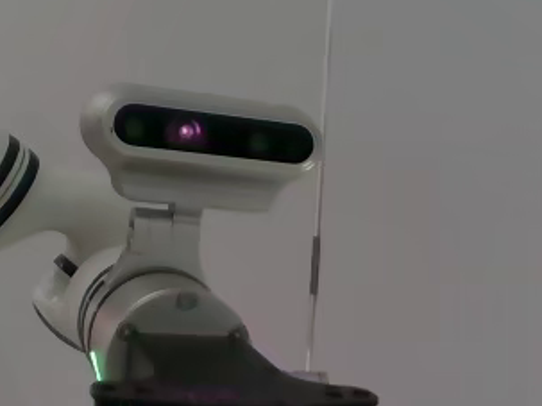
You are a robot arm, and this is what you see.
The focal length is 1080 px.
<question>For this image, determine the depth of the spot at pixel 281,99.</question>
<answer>~28.2 inches</answer>
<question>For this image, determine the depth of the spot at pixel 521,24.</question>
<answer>~28.7 inches</answer>
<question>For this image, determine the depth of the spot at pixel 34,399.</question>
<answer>~28.1 inches</answer>
